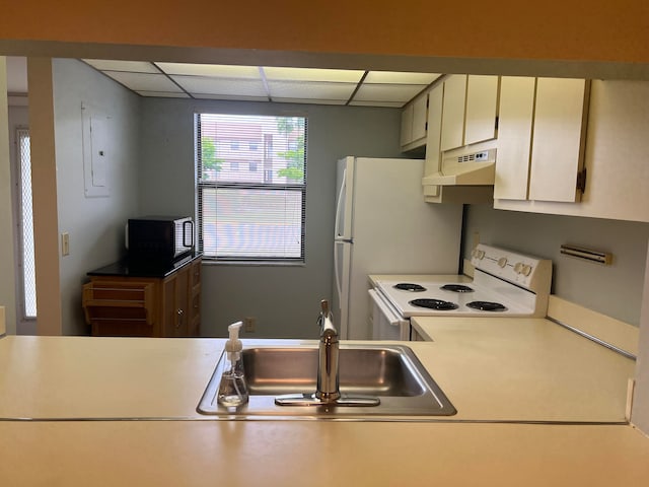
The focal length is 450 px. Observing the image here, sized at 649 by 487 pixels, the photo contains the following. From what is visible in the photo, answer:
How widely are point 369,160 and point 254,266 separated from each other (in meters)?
1.52

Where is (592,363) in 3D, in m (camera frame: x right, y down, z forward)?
(0.89, 0.40, 1.50)

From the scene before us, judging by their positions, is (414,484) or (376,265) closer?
(414,484)

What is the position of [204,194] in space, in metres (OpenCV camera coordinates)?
(-1.05, -0.43, 3.95)

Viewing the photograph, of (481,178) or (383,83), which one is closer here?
(481,178)

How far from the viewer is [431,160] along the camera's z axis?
9.62ft

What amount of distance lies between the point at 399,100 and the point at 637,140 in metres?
2.66

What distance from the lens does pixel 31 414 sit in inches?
40.6

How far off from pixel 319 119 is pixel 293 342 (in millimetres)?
2681

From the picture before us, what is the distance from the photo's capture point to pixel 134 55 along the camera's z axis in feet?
3.06

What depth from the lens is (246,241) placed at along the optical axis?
4.03 m

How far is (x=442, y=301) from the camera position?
2.29 meters

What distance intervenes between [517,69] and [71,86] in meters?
2.59

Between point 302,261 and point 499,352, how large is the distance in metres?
2.61

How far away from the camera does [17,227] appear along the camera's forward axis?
13.3 feet

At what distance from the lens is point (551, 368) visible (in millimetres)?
1435

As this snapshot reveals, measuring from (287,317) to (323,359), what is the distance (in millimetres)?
2867

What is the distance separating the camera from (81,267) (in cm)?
281

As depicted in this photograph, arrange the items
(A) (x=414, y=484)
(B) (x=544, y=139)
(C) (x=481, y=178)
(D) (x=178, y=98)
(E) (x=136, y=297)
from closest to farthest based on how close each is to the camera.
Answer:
1. (A) (x=414, y=484)
2. (B) (x=544, y=139)
3. (C) (x=481, y=178)
4. (E) (x=136, y=297)
5. (D) (x=178, y=98)

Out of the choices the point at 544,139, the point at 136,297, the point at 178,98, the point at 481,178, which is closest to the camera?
the point at 544,139

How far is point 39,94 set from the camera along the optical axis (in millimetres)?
2447

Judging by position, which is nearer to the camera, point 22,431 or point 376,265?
point 22,431

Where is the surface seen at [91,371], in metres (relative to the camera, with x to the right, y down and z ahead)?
(-0.66, 0.36, 1.29)
